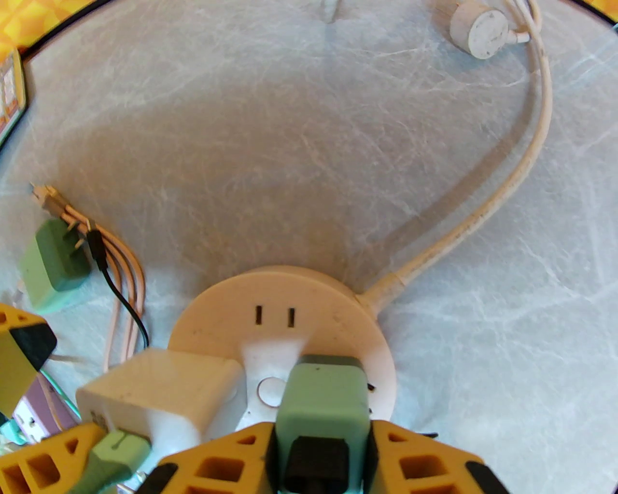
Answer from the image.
**Kindly provide the distance between the round cream socket located at column 285, row 299 and the point at column 467, row 389. Give it in inches. Use a full sentence.**
The straight-line distance between the round cream socket located at column 285, row 299 and the point at column 467, row 389 is 4 in.

**Work out how far the round cream socket located at column 285, row 299 is from the camera's viewpoint. Give it in inches. Use a full sentence.**
From the look of it, the round cream socket located at column 285, row 299 is 5 in from the camera.

**How far is the point at column 500, row 129 to the point at column 280, row 369 (inches)? Use a full sentence.**
distance from the point at column 500, row 129 to the point at column 280, row 369 is roughly 7 in

**From the viewpoint of this shot, is the point at column 467, row 389 under 10 in away? Reply YES or NO.**
YES

